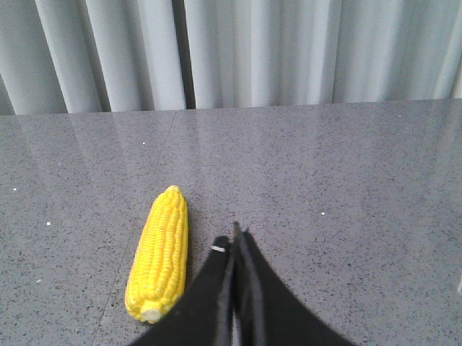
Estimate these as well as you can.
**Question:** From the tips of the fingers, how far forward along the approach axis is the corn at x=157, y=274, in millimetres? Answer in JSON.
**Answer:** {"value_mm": 153}

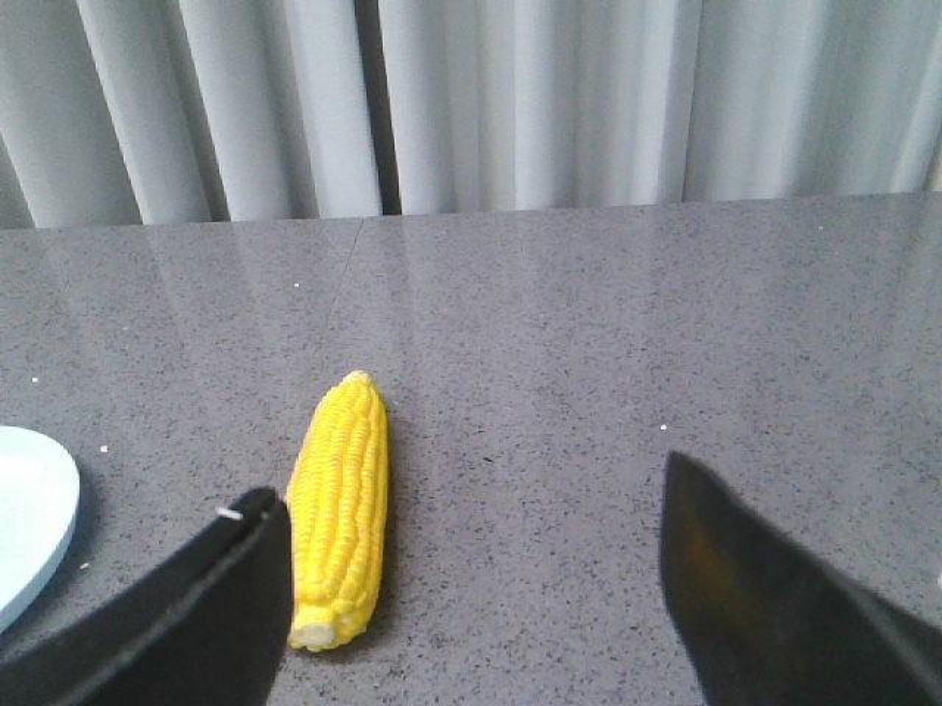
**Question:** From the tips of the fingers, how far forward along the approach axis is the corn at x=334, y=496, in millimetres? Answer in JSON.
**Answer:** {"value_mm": 184}

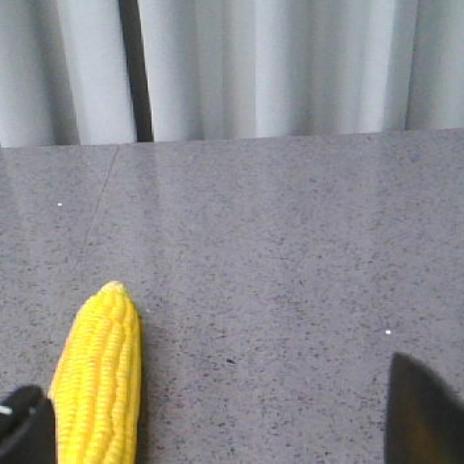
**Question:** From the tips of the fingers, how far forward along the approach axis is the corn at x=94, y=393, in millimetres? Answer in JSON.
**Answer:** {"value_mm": 183}

